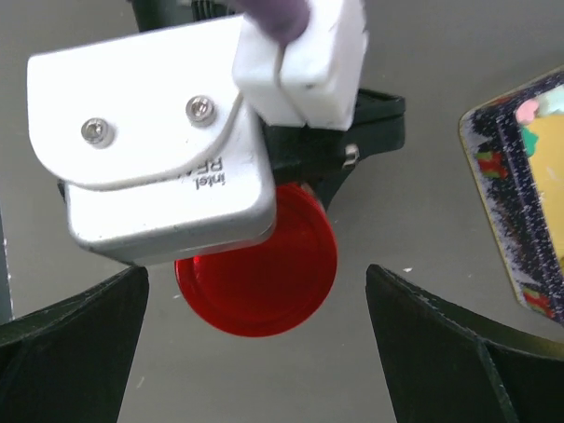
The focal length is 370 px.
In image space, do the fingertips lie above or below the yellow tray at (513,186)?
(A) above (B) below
B

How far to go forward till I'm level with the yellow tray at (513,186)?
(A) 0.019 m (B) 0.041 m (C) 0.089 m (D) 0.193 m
C

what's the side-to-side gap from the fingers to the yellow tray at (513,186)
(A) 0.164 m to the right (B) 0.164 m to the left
A

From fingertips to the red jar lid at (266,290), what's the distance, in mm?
8 mm

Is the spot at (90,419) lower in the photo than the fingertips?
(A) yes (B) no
A

